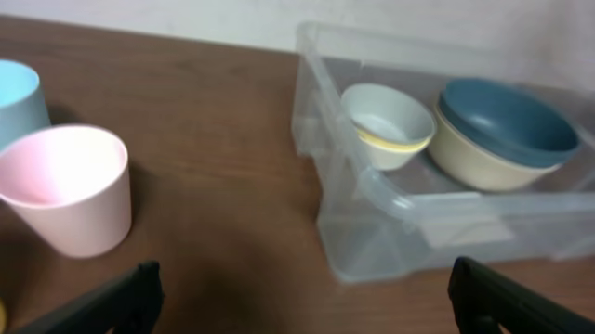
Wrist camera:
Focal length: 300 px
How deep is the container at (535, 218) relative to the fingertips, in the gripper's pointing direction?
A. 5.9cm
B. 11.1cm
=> B. 11.1cm
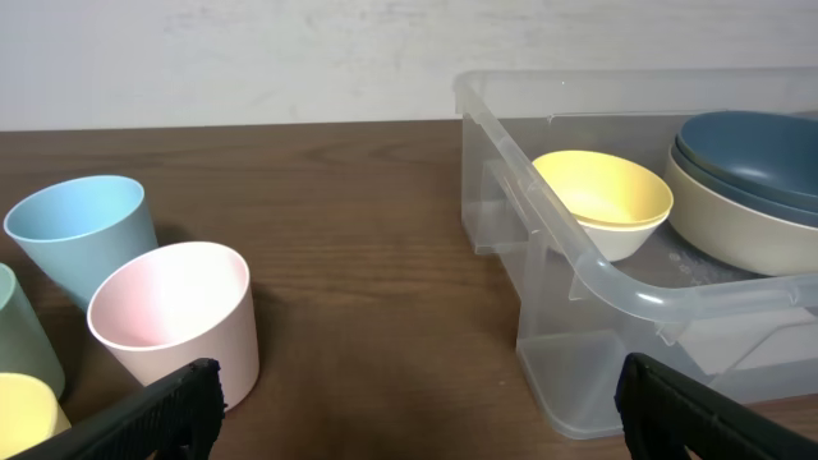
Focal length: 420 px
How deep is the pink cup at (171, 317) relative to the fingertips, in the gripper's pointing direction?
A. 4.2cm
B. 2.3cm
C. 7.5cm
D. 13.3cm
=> D. 13.3cm
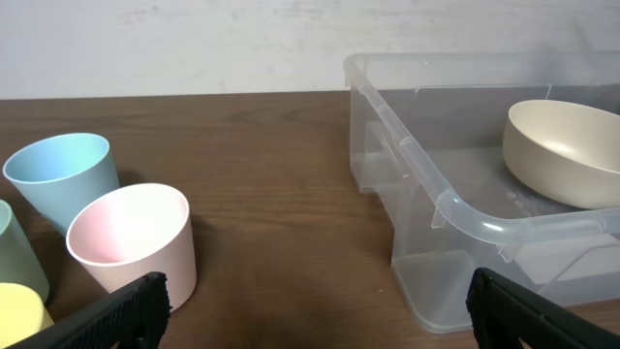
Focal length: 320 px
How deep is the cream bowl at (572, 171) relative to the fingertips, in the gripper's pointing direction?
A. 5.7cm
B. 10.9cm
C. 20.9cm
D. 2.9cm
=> C. 20.9cm
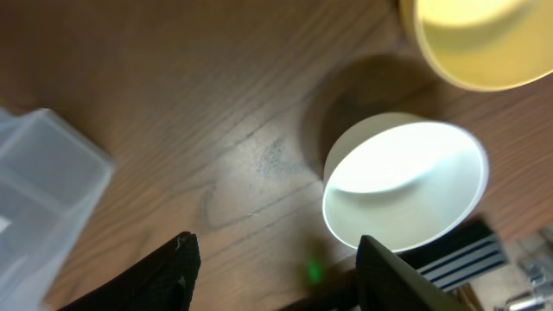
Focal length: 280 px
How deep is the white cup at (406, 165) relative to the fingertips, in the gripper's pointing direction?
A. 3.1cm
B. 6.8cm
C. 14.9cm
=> C. 14.9cm
